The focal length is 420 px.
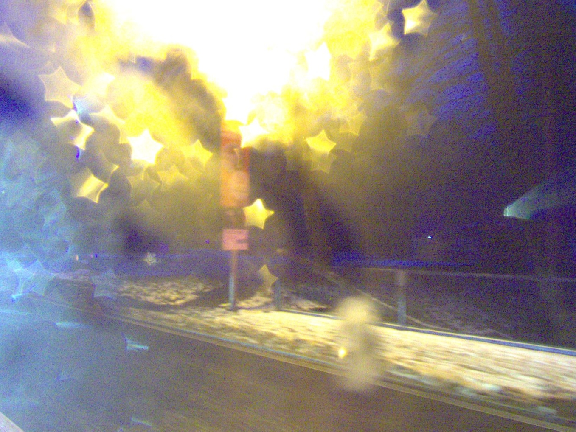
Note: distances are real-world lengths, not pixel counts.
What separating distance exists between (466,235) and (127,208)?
125 feet

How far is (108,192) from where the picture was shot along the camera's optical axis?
75677mm

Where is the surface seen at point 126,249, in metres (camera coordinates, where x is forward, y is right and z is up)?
(43.35, -16.56, -3.36)

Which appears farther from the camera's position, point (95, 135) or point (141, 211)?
point (95, 135)

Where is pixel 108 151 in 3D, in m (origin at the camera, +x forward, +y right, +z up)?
(68.59, -29.06, 10.09)

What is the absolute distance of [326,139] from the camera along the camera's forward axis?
1525cm

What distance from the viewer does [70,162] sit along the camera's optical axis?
7310cm

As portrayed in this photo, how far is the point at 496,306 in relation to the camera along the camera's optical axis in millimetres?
11057

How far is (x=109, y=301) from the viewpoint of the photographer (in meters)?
10.5

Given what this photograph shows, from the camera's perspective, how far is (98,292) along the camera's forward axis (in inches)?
464

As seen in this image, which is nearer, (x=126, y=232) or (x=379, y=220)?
(x=126, y=232)

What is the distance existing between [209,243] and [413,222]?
123ft

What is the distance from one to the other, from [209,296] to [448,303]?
6757 millimetres

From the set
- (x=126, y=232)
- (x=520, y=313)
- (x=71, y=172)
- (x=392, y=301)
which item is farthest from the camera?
(x=71, y=172)

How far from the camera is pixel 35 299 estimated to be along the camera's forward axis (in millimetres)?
10780

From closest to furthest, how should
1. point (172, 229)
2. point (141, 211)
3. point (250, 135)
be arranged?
point (250, 135) < point (172, 229) < point (141, 211)

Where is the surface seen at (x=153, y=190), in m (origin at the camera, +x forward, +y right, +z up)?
(53.13, -16.87, 3.09)

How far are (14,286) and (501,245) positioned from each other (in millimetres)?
34509

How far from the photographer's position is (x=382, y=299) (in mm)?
11420

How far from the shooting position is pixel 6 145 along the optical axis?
39323mm

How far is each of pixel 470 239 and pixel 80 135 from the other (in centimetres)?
7015

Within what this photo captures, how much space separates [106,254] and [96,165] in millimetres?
35551

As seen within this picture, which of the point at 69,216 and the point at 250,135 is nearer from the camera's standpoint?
the point at 250,135
